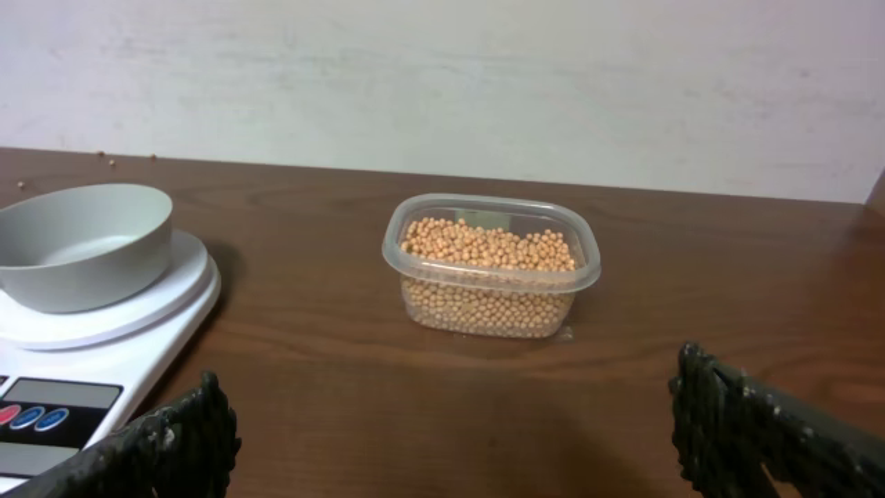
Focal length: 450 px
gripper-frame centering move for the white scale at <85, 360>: 0.23 metres left; 0.11 metres down
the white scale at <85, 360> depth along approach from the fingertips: 0.15 metres
